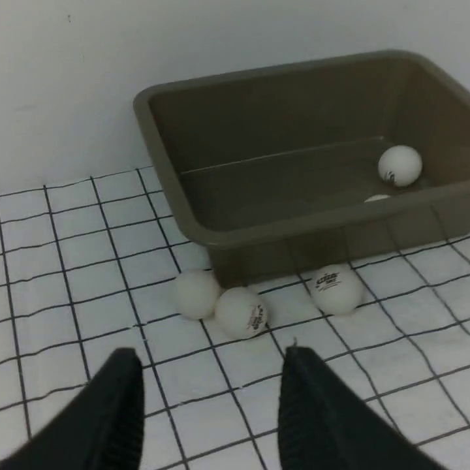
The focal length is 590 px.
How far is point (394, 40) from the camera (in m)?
0.579
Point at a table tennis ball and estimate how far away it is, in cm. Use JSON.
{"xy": [400, 162], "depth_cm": 55.7}
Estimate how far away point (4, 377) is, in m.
0.440
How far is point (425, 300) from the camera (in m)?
0.467
